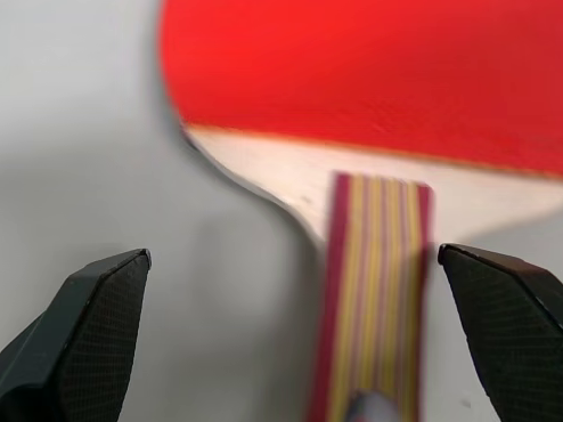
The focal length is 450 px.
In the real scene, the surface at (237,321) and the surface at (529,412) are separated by 7.1 centimeters, point to point.
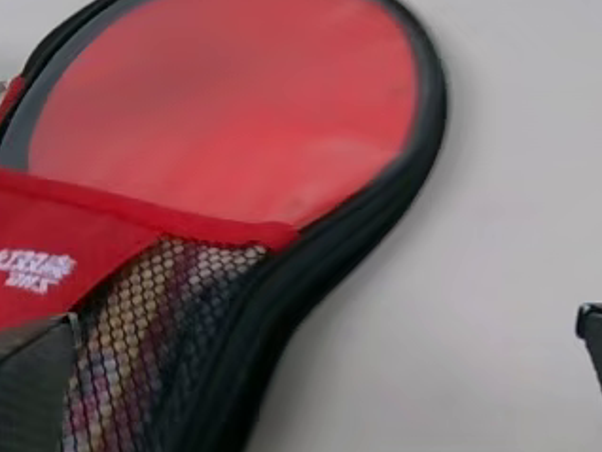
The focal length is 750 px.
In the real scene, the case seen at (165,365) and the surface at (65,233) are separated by 6.4 centimeters, point to point.
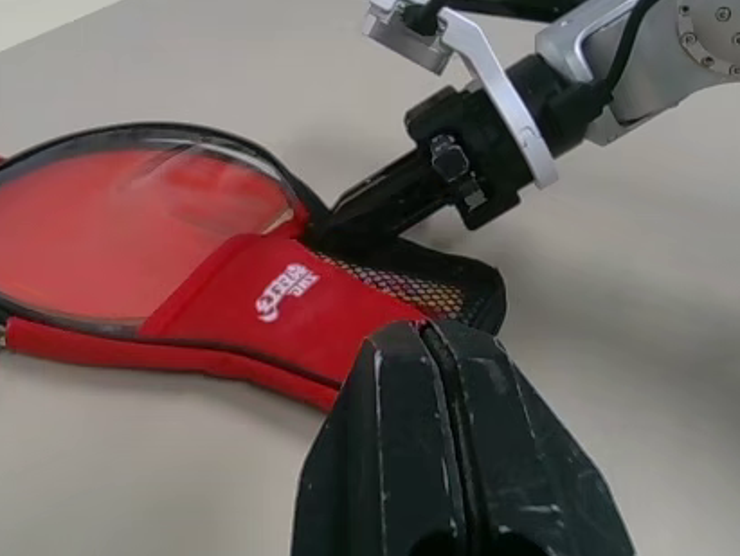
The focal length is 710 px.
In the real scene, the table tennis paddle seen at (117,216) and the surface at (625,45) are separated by 25.1 centimeters, point to point.
